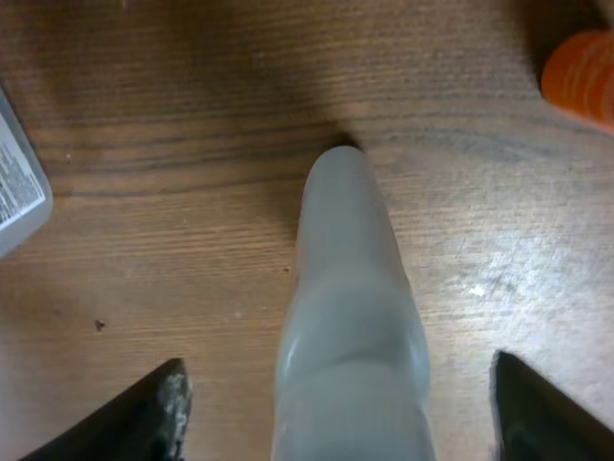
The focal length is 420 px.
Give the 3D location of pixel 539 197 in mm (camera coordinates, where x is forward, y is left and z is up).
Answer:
(160, -92, 13)

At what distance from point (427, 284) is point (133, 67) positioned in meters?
0.145

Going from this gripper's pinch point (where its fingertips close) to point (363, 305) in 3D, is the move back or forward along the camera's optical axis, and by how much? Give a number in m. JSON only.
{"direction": "back", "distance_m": 0.021}

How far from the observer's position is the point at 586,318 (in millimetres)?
184

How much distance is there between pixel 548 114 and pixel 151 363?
0.209 meters

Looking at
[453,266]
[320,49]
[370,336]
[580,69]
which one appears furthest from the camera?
[453,266]

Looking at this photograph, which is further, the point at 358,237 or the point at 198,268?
the point at 198,268

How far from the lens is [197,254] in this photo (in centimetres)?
18.1

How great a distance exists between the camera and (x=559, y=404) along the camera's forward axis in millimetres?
69

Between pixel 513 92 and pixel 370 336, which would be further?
pixel 513 92

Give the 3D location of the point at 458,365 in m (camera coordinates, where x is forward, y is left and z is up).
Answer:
(0.202, -0.075, -0.067)

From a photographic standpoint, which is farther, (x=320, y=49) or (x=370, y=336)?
(x=320, y=49)

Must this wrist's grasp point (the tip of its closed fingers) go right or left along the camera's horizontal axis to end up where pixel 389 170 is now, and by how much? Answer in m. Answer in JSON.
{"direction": "right", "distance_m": 0.028}

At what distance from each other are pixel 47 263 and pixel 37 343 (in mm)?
52

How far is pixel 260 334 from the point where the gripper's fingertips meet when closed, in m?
0.109

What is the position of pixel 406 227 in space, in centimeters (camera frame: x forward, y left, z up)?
(17.0, -4.1, 0.1)

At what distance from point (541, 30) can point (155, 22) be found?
0.426 ft

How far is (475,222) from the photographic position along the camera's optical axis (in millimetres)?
167

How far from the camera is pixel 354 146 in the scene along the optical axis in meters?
0.156

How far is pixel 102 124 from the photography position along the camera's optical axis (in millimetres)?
159

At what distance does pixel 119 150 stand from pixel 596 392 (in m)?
0.252

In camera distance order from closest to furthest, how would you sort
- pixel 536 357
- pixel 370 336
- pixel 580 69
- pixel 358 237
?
pixel 370 336 < pixel 358 237 < pixel 580 69 < pixel 536 357

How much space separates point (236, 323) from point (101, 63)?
12.0 cm

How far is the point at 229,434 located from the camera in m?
0.234

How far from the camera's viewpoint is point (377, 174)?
0.525ft

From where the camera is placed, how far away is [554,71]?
13.2 centimetres

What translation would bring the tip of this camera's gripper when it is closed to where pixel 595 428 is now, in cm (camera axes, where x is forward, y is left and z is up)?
(-3.4, -4.0, 0.4)
